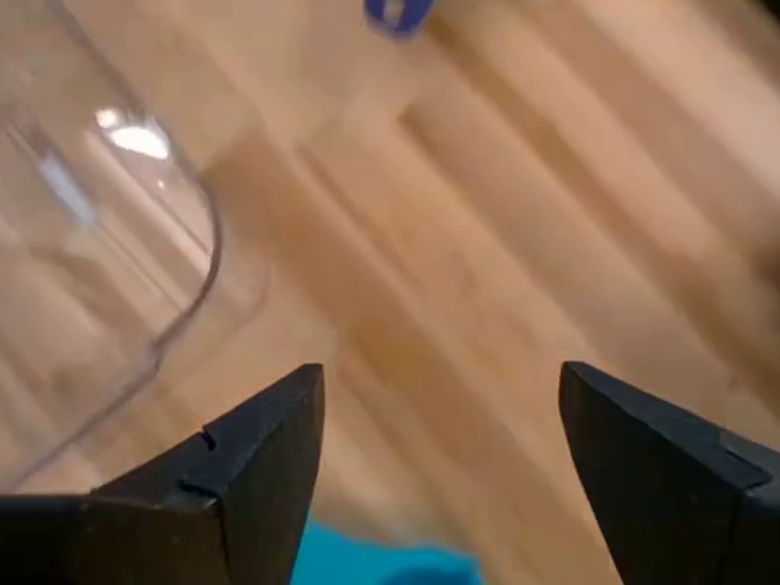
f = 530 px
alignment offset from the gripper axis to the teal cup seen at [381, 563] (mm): left 18, then down 128
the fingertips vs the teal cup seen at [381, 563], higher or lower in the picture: higher
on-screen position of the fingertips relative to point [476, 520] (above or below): above
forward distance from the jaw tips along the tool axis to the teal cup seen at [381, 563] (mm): 71
